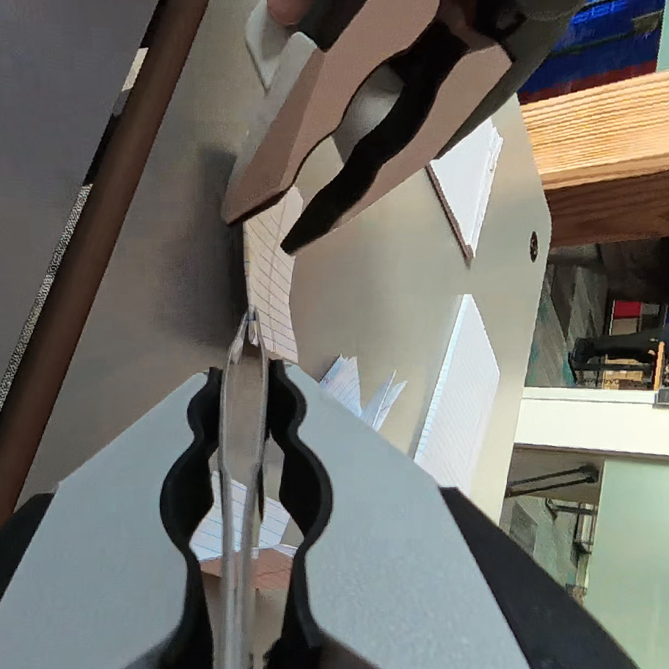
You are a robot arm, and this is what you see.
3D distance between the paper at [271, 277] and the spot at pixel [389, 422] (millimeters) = 172
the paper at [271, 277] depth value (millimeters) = 298
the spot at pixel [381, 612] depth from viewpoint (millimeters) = 71
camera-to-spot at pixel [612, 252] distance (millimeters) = 2316
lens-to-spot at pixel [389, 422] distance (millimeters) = 425
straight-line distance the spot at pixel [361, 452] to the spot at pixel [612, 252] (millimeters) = 2421
